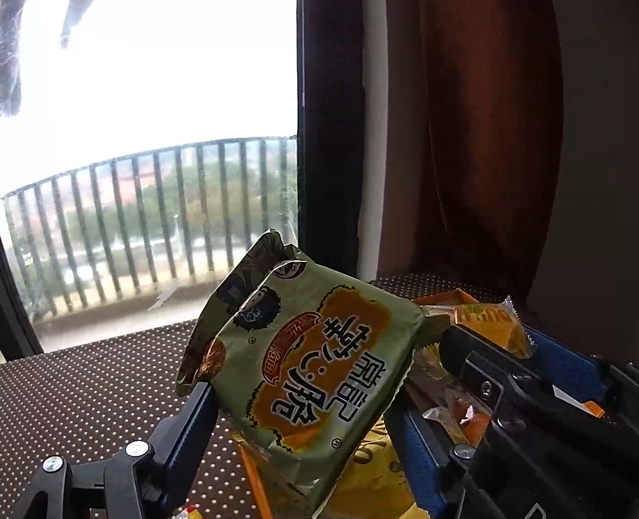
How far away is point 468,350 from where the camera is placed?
0.334 ft

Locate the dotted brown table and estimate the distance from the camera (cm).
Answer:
(60,411), 25.6 cm

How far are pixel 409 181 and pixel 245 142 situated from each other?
1.098ft

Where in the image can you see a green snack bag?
(312,365)

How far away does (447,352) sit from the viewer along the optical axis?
11.1 cm

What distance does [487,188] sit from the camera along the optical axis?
50.2 cm

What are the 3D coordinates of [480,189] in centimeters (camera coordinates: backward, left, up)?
(-50.7, -29.3, 13.7)

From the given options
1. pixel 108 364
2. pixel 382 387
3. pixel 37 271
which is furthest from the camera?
pixel 37 271

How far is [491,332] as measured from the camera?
12.3 cm

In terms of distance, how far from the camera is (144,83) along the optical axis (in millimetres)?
451

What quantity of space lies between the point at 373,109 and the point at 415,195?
192mm

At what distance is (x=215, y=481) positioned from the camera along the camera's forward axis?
0.220 meters

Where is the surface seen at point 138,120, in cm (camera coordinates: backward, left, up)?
(-47.5, 33.1, 27.8)

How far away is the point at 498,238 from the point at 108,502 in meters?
0.656

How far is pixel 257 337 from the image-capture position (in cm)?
11.2

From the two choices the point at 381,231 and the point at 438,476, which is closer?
the point at 438,476

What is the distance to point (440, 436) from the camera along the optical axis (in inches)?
2.90

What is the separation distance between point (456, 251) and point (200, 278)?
0.548 m

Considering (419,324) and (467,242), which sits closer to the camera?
(419,324)
